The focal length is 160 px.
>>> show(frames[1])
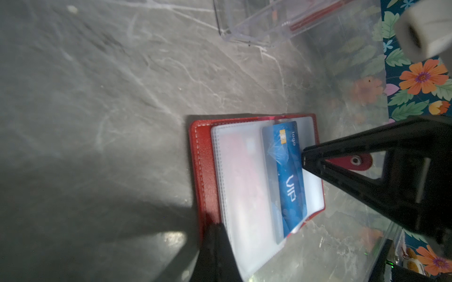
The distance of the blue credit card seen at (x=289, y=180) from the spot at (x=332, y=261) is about 16.6 cm.
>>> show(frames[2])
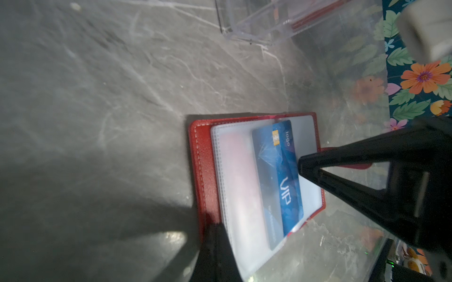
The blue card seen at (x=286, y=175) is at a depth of 13.3 cm.
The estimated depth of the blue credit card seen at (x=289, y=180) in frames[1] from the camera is 13.5 cm.
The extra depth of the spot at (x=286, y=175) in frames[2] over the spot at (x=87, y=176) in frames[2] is 6.6 cm.
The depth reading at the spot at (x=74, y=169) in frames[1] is 6.9 cm.
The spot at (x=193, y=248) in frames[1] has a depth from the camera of 9.8 cm.
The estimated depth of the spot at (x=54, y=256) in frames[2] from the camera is 6.1 cm.
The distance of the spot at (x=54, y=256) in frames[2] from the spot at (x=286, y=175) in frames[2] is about 14.1 cm.
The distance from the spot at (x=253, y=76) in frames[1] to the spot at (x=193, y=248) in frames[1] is 12.9 cm.
